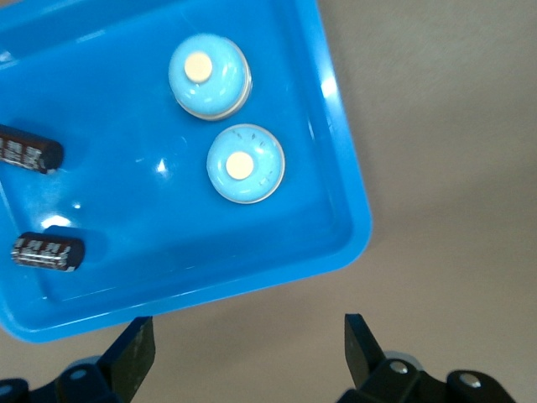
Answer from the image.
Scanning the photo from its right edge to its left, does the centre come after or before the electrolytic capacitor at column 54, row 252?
Before
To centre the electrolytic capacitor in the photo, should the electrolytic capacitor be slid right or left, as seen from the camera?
Right
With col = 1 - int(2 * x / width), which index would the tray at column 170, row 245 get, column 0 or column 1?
Column 1
